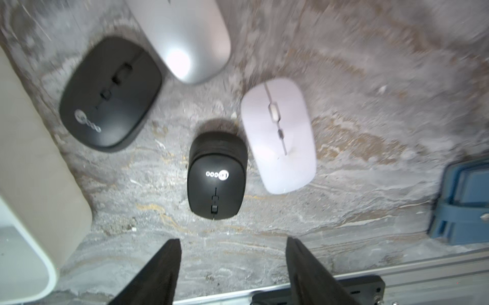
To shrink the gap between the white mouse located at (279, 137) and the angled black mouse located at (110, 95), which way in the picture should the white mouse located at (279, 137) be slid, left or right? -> left
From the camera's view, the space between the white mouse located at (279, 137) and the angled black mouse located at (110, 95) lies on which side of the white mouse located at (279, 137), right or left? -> left
